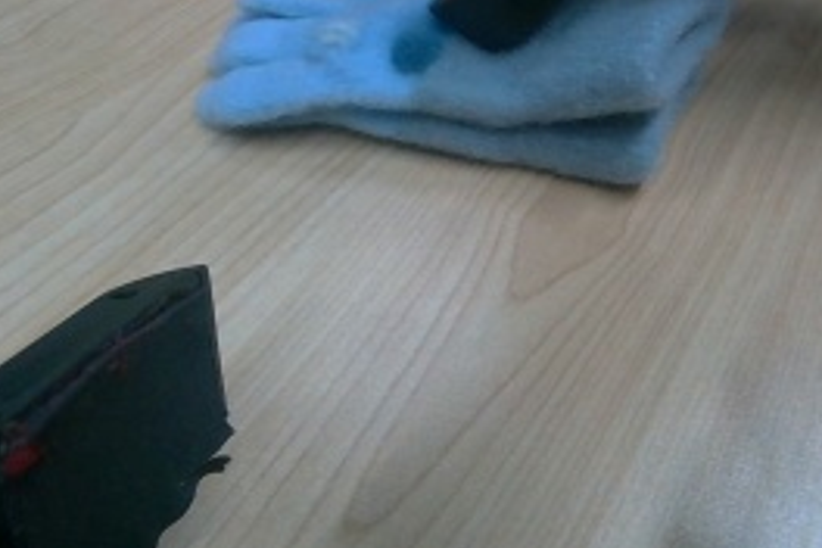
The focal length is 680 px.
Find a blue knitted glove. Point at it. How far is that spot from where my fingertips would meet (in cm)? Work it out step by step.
Where the fingertips would meet: at (550, 310), depth ~ 11.2 cm
Blue knitted glove: at (340, 57), depth ~ 17.2 cm
Forward = object depth - fingertip depth = 17.2 - 11.2 = 6.0 cm
Right of the fingertips ~ -4.8 cm
Down from the fingertips ~ -6.1 cm
Straight-line distance = sqrt(forward**2 + right**2 + down**2) = sqrt(6.0**2 + (-4.8)**2 + (-6.1)**2) = 9.8 cm
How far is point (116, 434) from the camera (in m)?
0.068
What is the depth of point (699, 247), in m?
0.160
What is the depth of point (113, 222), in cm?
15.7
